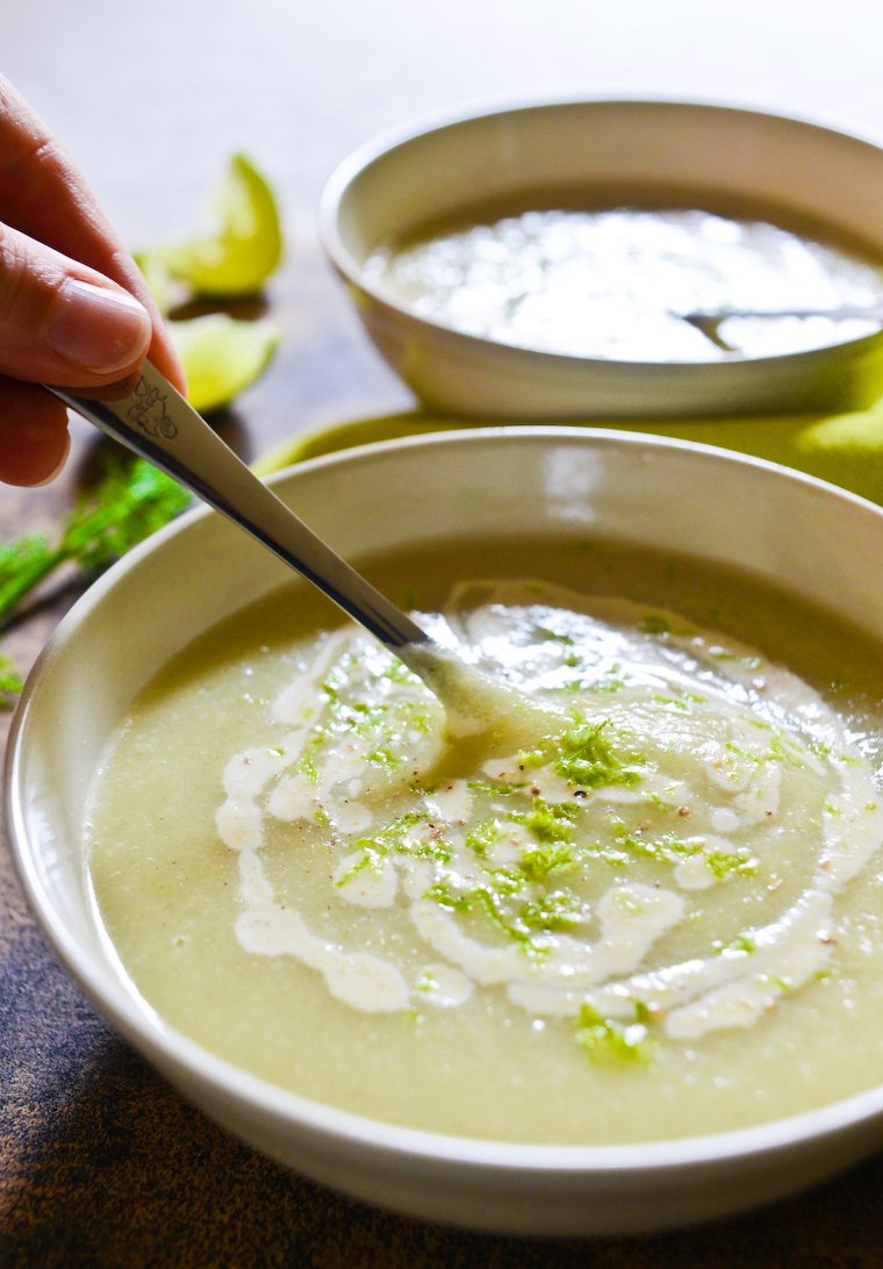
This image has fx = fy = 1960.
Estimate the camera's range to pixel [214, 692]. (Unit: meters) Round it. Tell me briefly.
Estimated at 0.38 m.

Judge whether pixel [647, 747] lies more than 0.7 m away from the camera.
no

What distance is pixel [352, 925] from the camera at, in meters? Round it. Tell me briefly.
Around 0.33 m.

What depth does the camera see the lime slice seen at [232, 237] at, in meters? Round it. Tell me briefly.
Looks like 0.56 m.

What is the distance between the metal spoon seen at [289, 538] and pixel [214, 692], measured point to point, in meters? Round it. Tell me briefly.
My estimate is 0.04 m.

How far is the lime slice seen at [232, 237] to pixel [397, 224], in meters? Round it. Tell me briefly.
Just about 0.05 m.

Estimate the camera's range to the metal spoon seen at [289, 538]. (Unit: meters) Round it. Tell me briefly.
I'd estimate 0.36 m.

